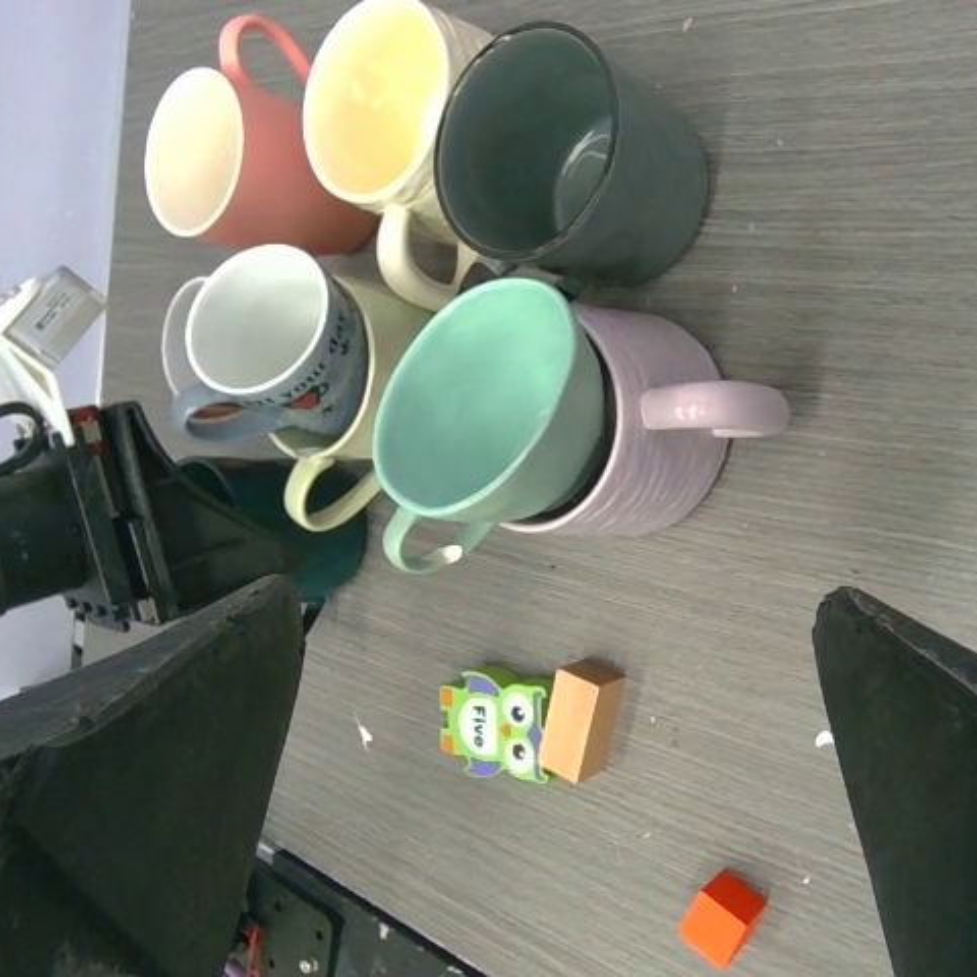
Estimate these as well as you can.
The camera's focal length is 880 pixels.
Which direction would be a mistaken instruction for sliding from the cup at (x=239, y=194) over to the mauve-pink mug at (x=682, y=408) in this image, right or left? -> Left
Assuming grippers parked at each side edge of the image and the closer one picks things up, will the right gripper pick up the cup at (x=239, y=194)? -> No
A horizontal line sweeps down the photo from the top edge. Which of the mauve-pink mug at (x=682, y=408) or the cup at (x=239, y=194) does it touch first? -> The cup
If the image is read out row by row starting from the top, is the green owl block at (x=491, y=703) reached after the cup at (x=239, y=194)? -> Yes
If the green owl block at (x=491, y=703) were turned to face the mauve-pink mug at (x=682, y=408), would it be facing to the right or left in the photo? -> Right
